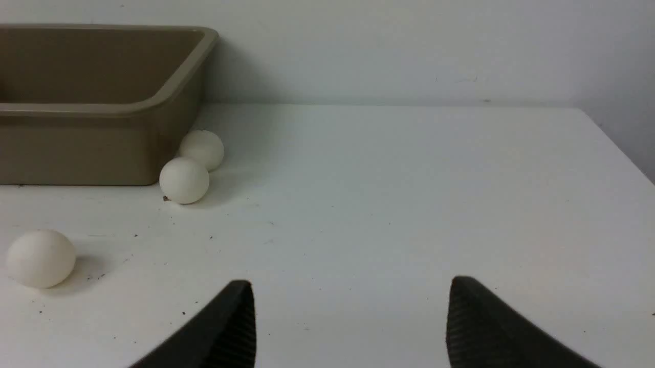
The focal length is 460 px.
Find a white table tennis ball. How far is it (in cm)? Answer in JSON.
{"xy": [42, 251], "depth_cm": 30.5}
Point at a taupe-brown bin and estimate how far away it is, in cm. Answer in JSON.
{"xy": [101, 82], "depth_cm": 53.8}
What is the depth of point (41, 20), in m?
0.53
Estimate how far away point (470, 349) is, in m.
0.10
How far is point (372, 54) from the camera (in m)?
0.55
